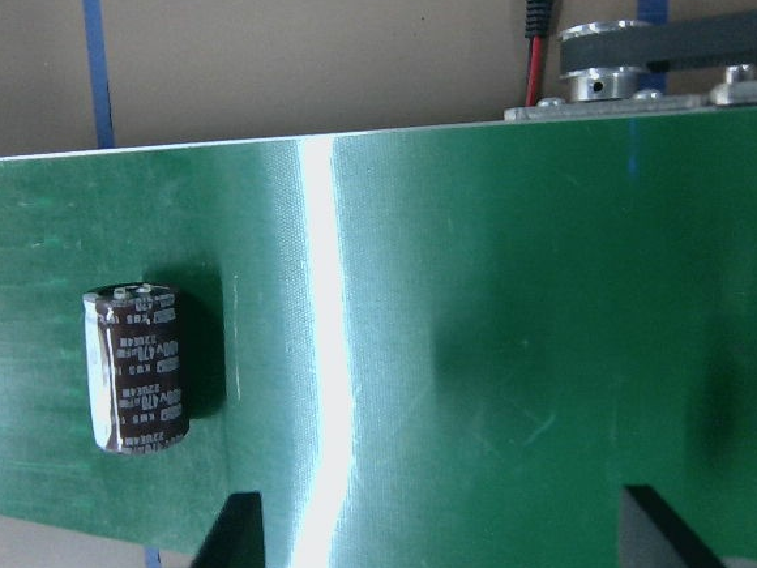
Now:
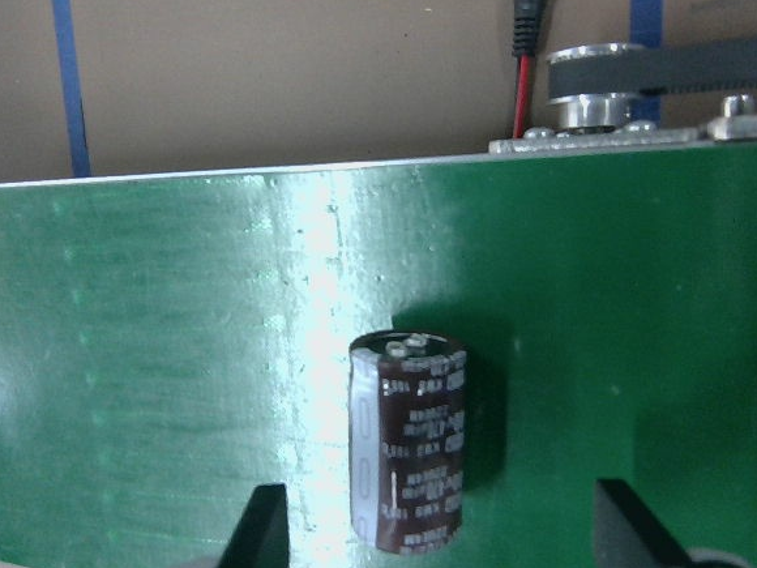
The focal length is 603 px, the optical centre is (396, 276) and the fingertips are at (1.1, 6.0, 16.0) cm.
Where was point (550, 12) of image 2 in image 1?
out of view
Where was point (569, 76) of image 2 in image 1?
[580, 50]
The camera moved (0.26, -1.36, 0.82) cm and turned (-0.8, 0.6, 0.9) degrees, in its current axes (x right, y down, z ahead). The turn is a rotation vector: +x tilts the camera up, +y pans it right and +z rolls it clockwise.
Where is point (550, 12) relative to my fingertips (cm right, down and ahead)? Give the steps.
In image 1: out of view, so can't triangulate
Depth by eye ≈ 20.7 cm
Right of the camera = (x - centre x) × depth / focal length = (550 - 396) × 20.7 / 603 = 5.3 cm
Down from the camera = (y - centre y) × depth / focal length = (12 - 276) × 20.7 / 603 = -9.1 cm
Offset = (right, down, depth) - fingertips = (5.3, -9.1, 20.7) - (1.1, 6.0, 16.0) = (4.2, -15.1, 4.7) cm
Is that point where the fingertips would close? no
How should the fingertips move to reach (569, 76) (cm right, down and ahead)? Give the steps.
In image 1: (580, 50)
Lens distortion: small
Without the rotation = (580, 50) rotated by (0.8, -0.6, -0.9) degrees = (570, 38)
Parallax in y = 38 - 76 = -38 px
Pixels from centre = 38 - 276 = -238 px
Depth = (focal length × move down - pixels from centre × move ahead) / parallax = (603 × (-1.36) - (-238) × 0.82) / (-38) = (-820.08 - (-195.16)) / (-38) = -624.92 / (-38) = 16.4 cm
Right of the camera = (x - centre x) × depth / focal length = (569 - 396) × 16.4 / 603 = 4.7 cm
Down from the camera = (y - centre y) × depth / focal length = (76 - 276) × 16.4 / 603 = -5.4 cm
Offset = (right, down, depth) - fingertips = (4.7, -5.4, 16.4) - (1.1, 6.0, 16.0) = (3.6, -11.4, 0.4) cm
Is that point where the fingertips would close? no
